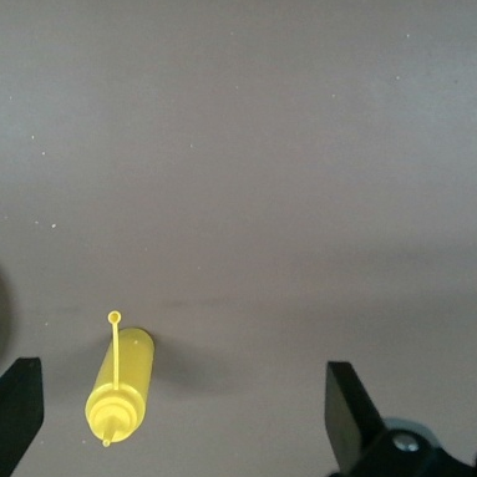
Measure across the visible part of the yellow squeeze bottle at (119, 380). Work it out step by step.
True size: about 4.5 cm
Opposite edges: (97, 375), (147, 388)
Size in the image = sqrt((147 - 97)^2 + (388 - 375)^2) = 52 px
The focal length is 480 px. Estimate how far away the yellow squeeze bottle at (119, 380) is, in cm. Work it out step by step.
Depth = focal length * true size / size in the image = 480 * 4.5 / 52 = 41.5 cm
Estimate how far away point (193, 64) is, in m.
0.503
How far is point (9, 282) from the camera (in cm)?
51.1
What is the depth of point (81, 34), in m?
0.496
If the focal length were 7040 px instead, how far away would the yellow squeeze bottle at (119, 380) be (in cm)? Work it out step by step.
Depth = focal length * true size / size in the image = 7040 * 4.5 / 52 = 609.2 cm
